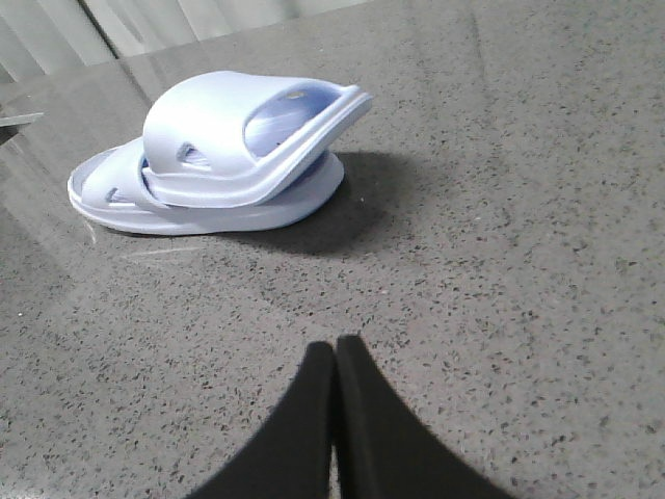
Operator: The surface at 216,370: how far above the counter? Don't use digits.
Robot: Zero inches.
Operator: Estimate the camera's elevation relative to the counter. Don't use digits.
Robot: Seven inches.
